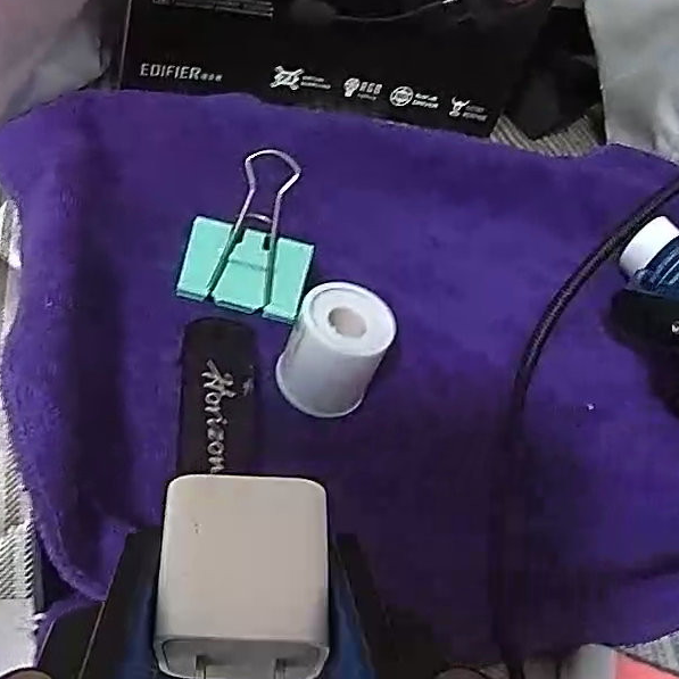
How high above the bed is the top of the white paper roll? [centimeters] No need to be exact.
4
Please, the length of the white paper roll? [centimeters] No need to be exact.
4
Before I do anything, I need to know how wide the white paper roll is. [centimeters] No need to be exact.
3
